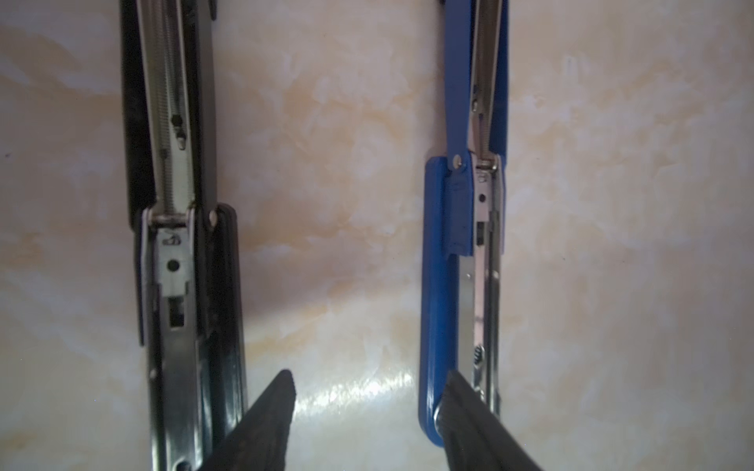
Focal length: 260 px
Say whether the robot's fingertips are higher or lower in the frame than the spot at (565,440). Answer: In the frame, the robot's fingertips appear higher than the spot at (565,440).
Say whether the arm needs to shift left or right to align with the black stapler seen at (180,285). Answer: The black stapler seen at (180,285)? left.
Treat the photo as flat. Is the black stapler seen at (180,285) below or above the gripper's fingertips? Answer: In the photo, the black stapler seen at (180,285) is above the gripper's fingertips.
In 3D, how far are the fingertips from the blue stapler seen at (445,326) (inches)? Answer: That's about 2.5 inches.
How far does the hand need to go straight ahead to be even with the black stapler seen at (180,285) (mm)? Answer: 16 millimetres along the approach axis.
